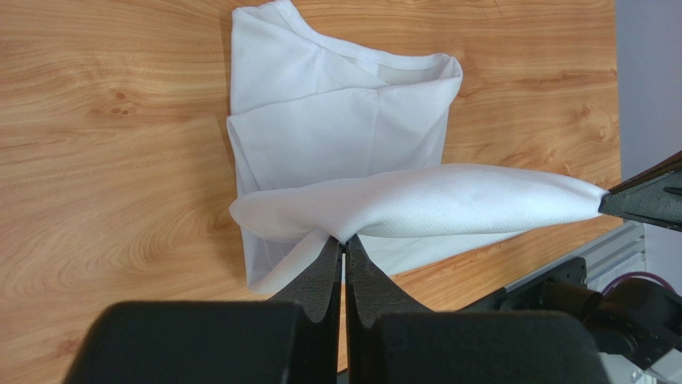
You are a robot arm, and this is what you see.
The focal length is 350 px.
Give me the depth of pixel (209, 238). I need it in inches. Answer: 10.9
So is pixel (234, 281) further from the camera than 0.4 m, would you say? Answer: No.
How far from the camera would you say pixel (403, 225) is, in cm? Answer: 15.5
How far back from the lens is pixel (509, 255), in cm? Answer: 45.2
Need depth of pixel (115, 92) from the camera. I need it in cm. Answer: 24.0
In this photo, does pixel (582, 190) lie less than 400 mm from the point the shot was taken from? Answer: Yes.
